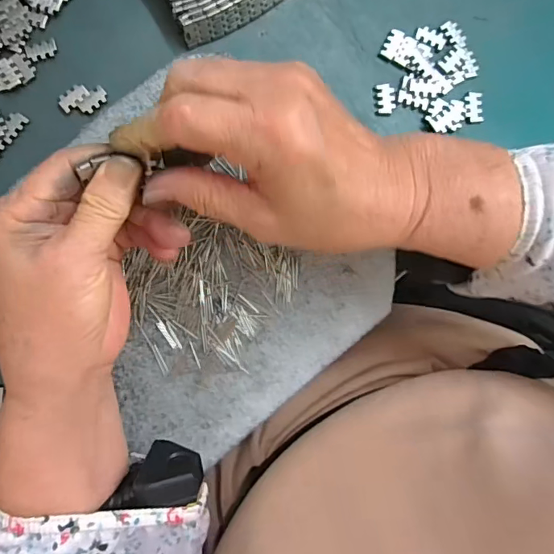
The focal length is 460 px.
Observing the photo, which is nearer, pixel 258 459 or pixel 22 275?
pixel 22 275

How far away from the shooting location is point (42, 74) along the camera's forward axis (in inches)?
10.66

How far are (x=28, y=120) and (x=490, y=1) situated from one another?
0.332 m

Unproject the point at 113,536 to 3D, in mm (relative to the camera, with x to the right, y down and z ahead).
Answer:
(-78, 119, 231)

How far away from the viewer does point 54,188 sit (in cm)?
20.1

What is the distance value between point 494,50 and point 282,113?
0.769ft

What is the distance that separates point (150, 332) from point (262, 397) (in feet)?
0.255

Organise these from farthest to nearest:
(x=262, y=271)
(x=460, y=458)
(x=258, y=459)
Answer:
(x=258, y=459), (x=262, y=271), (x=460, y=458)

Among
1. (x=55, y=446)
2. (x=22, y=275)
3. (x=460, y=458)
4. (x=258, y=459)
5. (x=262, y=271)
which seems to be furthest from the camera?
(x=258, y=459)

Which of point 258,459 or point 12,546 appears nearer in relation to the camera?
point 12,546

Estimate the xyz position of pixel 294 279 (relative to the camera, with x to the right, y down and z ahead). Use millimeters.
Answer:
(9, -1, 297)

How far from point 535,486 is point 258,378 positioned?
0.464 feet

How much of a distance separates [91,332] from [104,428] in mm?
65

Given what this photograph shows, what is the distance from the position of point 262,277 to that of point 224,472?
0.496 ft

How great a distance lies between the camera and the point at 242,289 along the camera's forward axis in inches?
11.44

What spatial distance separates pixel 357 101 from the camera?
0.313 meters

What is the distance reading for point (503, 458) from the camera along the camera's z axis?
0.223 meters

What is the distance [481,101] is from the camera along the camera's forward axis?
1.050 ft

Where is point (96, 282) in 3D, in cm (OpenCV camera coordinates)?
(-8.1, 0.2, 19.9)

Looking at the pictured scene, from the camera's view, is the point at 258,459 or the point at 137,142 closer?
the point at 137,142

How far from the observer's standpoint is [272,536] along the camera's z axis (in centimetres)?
25.9

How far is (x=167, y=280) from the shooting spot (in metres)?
0.283

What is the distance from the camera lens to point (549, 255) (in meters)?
0.221
